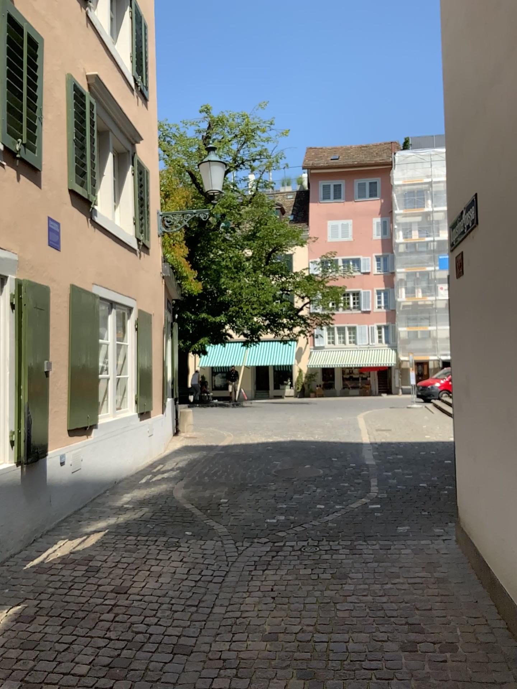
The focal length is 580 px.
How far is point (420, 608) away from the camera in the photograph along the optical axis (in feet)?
11.4

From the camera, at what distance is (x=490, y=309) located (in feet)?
12.1

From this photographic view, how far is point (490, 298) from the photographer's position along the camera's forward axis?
369 centimetres

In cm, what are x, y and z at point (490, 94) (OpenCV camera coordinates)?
(131, -141, 329)

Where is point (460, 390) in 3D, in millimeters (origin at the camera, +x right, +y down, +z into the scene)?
(1403, 334, 4035)

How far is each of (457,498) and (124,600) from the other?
240cm

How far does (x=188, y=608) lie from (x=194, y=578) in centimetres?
45

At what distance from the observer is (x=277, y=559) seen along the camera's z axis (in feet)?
14.4

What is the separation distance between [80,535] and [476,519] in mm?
3202

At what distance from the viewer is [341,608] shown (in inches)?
139

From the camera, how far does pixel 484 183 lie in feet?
11.4

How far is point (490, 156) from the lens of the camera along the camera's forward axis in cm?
338

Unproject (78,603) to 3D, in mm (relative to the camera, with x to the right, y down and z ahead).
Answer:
(-1167, 1676, 3715)

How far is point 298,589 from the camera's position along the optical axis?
12.6 feet

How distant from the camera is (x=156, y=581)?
13.3 feet
